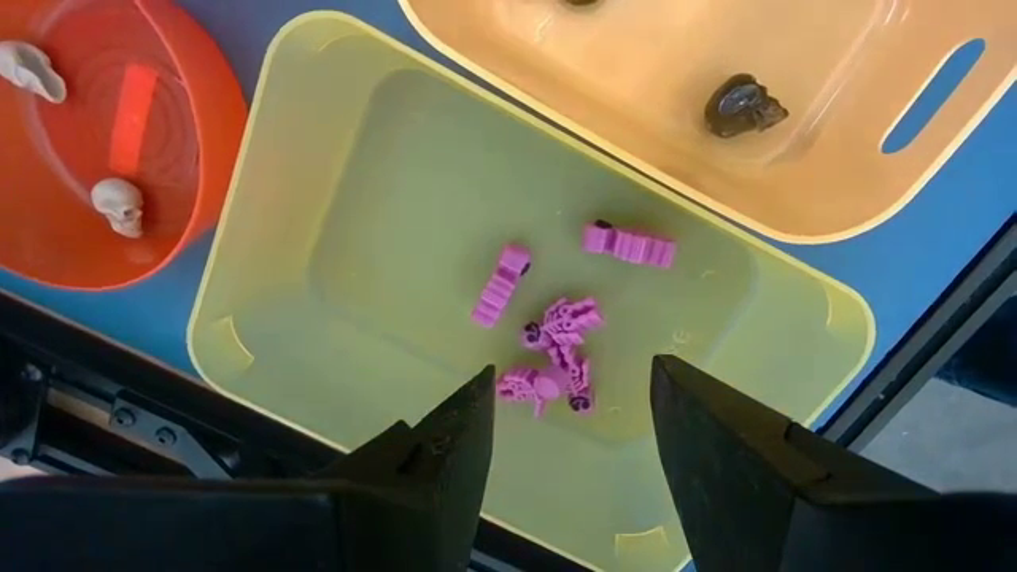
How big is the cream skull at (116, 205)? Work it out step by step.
True size ≈ 2.2 cm
Opposite edges: (116, 178), (116, 231)
Apparent size = 231 − 178 = 53 px
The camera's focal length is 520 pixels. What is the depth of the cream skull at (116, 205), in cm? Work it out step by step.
Depth = focal length × true size ÷ apparent size = 520 × 2.2 ÷ 53 = 21.6 cm
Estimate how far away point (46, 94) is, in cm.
19.8
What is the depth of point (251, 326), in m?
0.19
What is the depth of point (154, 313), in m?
0.24
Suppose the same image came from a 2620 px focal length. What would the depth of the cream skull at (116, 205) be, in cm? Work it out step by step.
Depth = focal length × true size ÷ apparent size = 2620 × 2.2 ÷ 53 = 108.8 cm
